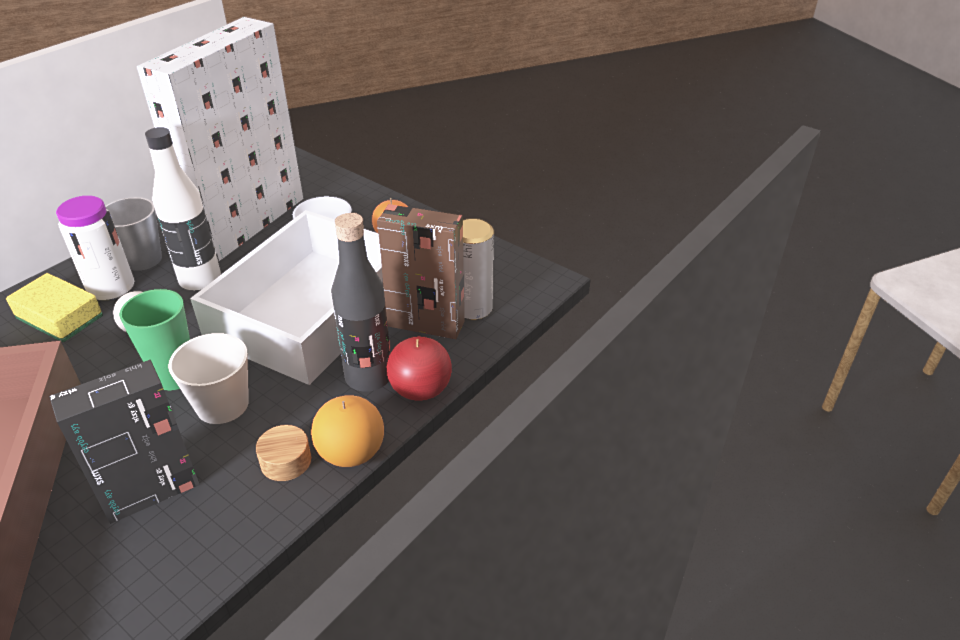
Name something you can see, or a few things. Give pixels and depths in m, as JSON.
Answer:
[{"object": "box", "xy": [125, 440], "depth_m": 0.771}, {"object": "cup", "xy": [137, 234], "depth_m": 1.110}]

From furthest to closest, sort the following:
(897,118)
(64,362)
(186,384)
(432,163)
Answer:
(897,118), (432,163), (64,362), (186,384)

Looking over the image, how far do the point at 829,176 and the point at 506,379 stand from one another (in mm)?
1790

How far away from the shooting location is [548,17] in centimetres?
392.3

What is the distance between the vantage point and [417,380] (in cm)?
90.9

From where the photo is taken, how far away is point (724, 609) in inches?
69.57

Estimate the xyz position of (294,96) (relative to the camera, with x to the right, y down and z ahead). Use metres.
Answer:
(-0.866, -1.043, 3.660)

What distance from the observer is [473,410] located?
2.23 m

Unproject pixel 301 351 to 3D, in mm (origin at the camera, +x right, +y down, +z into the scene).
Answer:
(-214, 38, 940)

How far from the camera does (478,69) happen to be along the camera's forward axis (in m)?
3.95

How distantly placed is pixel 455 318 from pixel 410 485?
111.2 centimetres

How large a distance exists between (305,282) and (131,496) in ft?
1.34

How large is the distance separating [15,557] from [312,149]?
2.81 metres

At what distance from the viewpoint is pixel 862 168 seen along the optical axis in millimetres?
3260

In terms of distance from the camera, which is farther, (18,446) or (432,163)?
(432,163)

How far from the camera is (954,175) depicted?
3216 millimetres

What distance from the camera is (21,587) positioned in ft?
2.50
